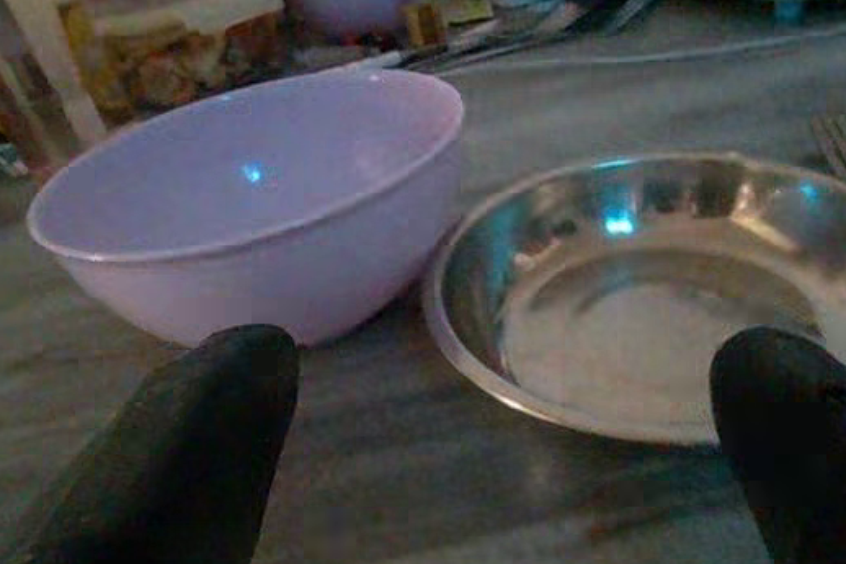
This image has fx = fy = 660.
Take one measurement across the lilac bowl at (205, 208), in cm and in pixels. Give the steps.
True span ~ 13.8 cm
Edges: (30, 208), (451, 208)
Span in the image = 451 - 30 = 421 px
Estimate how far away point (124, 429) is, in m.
0.07
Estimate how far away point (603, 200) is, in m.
0.25
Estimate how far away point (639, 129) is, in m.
0.36
